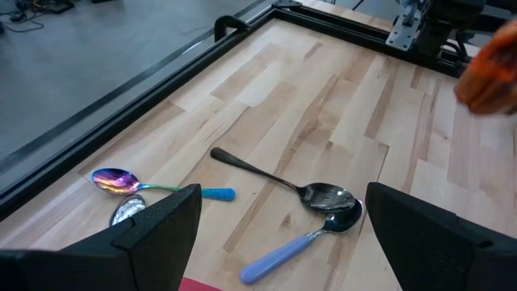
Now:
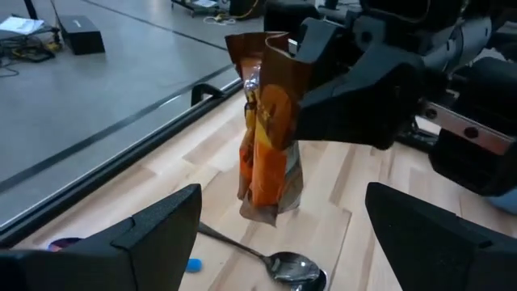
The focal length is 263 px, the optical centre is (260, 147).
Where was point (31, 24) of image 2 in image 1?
out of view
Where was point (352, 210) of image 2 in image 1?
[390, 144]
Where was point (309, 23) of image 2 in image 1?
out of view
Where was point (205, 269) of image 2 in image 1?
[239, 198]
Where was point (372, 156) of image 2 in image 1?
[413, 89]
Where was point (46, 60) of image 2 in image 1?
[67, 10]
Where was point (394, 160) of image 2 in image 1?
[438, 93]
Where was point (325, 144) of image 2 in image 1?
[361, 77]
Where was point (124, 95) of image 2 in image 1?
[146, 44]
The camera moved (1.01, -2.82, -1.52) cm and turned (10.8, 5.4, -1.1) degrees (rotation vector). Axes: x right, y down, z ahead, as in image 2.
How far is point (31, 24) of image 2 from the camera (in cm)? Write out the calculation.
Same point in image 1: out of view, so can't triangulate
Depth by eye ~ 265.5 cm
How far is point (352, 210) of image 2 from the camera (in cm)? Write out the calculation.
Same point in image 1: (390, 144)
Lens distortion: small
Corrected for the turn = (390, 144) rotated by (-10.8, -5.4, 1.1) degrees = (362, 195)
Shift in y = 195 - 210 = -15 px
Pixels from centre = 195 - 147 = 48 px
Depth = (focal length * move down - pixels from centre * move ahead) / shift = (263 * (-2.82) - 48 * (-1.52)) / (-15) = (-741.66 - (-72.96)) / (-15) = -668.7 / (-15) = 44.6 cm
